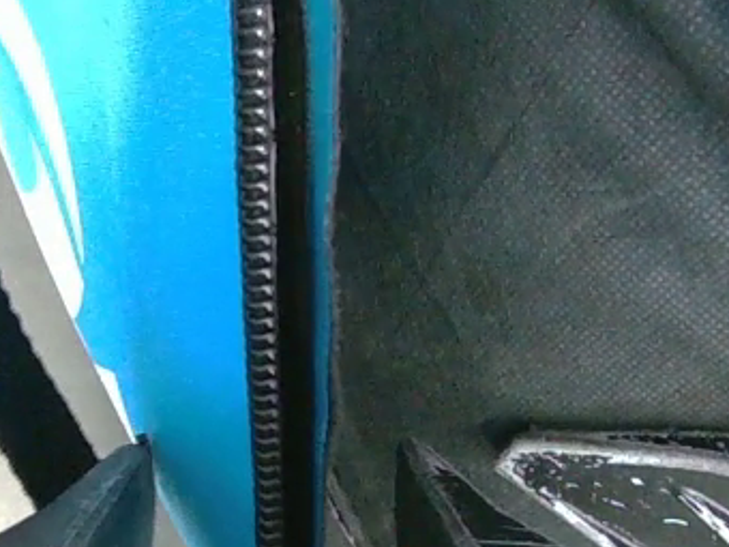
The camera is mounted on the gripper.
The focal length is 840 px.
Pixel (x=519, y=393) is more remote from the camera than pixel (x=168, y=161) by 0.061 m.
Pixel (x=432, y=267) is more remote from the camera than pixel (x=170, y=144) by 0.063 m.
Pixel (x=436, y=260) is more remote from the camera than pixel (x=170, y=432) by 0.043 m.
In this image, the depth of pixel (x=665, y=346) is roughly 0.165 m.
The direct distance between pixel (x=665, y=346) and pixel (x=168, y=161) works out to 0.101 m.
The 3D distance between pixel (x=436, y=260) and pixel (x=432, y=267) comes to 0.002 m.
